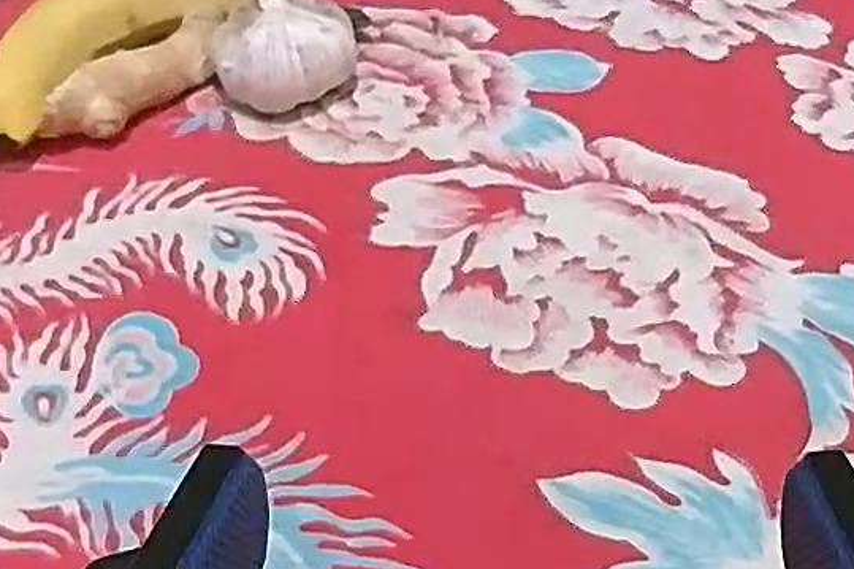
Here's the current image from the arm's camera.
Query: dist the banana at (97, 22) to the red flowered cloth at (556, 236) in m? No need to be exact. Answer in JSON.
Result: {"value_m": 0.20}
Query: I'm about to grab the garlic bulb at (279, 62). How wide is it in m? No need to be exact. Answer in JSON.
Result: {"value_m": 0.05}
